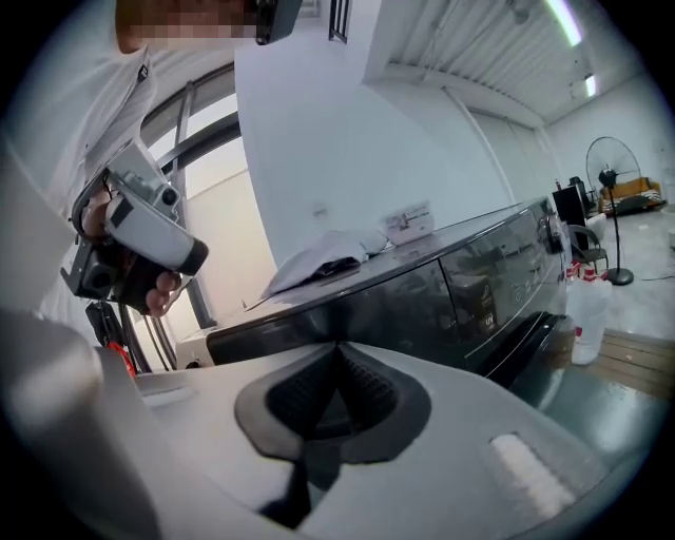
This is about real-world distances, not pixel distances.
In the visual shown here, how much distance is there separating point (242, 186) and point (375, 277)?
5.375 feet

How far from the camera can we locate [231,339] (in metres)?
0.11

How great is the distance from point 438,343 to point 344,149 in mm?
1238

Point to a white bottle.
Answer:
(584,315)

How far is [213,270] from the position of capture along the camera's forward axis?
4.106ft

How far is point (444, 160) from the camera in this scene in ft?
3.38

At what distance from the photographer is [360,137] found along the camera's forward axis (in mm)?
986

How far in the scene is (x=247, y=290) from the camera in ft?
4.18

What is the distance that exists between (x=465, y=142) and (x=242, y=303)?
8.450 feet

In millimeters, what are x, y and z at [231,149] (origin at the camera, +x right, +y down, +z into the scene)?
(-1089, -1206, 1259)

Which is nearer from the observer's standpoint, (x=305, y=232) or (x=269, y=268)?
(x=305, y=232)

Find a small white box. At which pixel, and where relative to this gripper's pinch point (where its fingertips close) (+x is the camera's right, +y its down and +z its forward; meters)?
(406,224), offset (0.192, -0.164, 0.293)

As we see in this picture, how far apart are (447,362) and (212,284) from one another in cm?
168.1

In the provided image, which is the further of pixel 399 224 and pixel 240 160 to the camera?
pixel 240 160

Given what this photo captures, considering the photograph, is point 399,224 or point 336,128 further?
point 336,128

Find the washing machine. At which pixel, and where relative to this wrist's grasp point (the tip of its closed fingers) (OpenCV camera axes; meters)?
[464, 284], offset (0.110, -0.038, 0.002)

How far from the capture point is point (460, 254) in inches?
4.31

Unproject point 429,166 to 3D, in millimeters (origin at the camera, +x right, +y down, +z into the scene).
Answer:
(717, -770, 1019)

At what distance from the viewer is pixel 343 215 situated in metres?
0.98

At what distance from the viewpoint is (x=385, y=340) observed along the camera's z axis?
107mm
